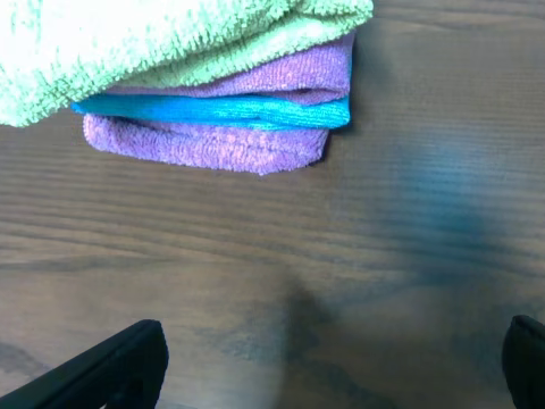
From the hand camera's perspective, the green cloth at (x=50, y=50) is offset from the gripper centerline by 64 mm up.
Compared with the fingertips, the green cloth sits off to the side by 104 mm left.
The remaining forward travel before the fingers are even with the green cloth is 78 mm.
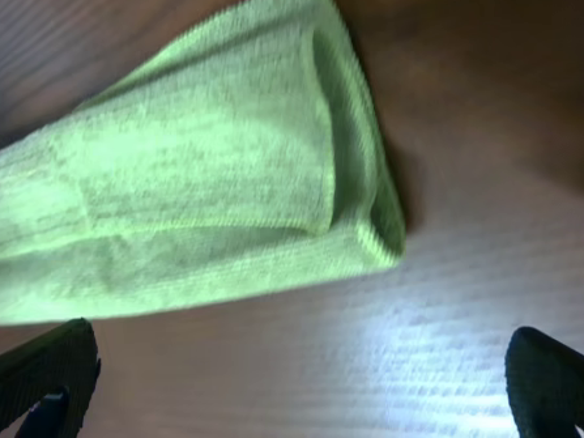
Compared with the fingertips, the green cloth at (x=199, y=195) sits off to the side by 43 mm left.
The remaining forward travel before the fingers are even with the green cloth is 95 mm.
